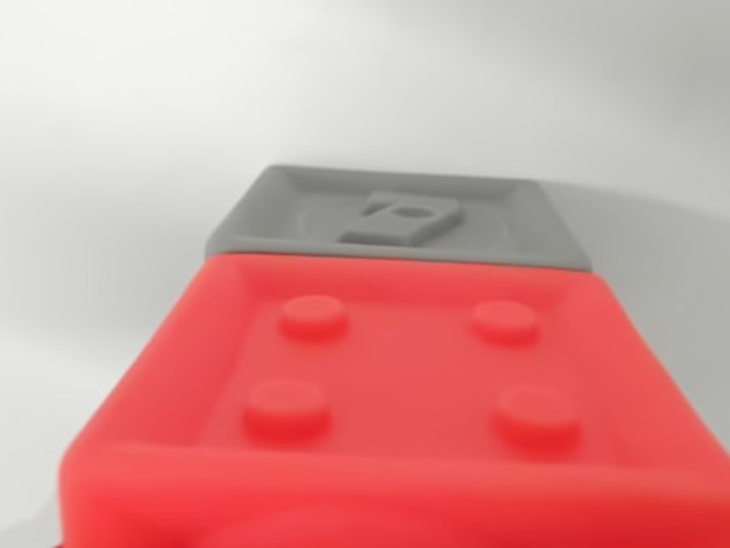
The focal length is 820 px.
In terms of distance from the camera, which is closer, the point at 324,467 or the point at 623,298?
the point at 324,467

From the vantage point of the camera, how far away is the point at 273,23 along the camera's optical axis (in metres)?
0.16

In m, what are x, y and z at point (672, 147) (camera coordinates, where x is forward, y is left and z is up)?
(0.159, -0.060, 0.025)

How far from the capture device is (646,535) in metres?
0.07

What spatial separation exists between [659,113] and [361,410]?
0.11m

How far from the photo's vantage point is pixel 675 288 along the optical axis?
16.8 centimetres

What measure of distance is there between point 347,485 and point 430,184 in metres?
0.10

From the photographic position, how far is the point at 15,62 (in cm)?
16.3

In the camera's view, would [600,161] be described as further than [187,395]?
Yes

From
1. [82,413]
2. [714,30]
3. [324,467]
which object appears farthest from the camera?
[82,413]

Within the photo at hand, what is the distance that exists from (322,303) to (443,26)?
0.08m

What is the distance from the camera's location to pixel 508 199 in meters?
0.16

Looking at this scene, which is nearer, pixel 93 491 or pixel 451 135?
pixel 93 491

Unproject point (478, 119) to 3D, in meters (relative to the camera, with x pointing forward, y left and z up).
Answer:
(0.160, -0.022, 0.030)

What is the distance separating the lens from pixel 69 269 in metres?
0.17

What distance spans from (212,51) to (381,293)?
3.13 inches

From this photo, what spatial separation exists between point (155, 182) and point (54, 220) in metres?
0.02

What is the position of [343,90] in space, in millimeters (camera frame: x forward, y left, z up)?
(160, 4, 36)

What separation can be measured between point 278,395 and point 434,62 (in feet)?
0.32

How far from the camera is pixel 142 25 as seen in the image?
159mm

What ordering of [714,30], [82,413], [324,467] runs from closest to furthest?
[324,467], [714,30], [82,413]

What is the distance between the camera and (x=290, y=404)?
7.5cm

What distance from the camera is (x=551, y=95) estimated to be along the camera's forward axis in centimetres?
15.8
